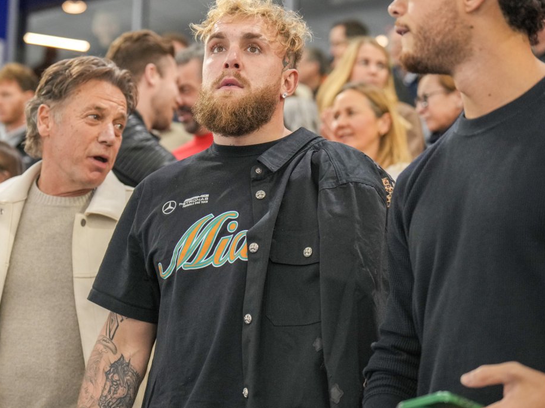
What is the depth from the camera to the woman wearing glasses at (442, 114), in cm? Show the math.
Opposite edges: (430, 74), (430, 145)
True size parallel to the image plane ≈ 38.3 cm
Size in pixels = 145 - 74 = 71 px
Focal length ≈ 920 px
Depth = focal length * true size / size in pixels = 920 * 38.3 / 71 = 496.3 cm
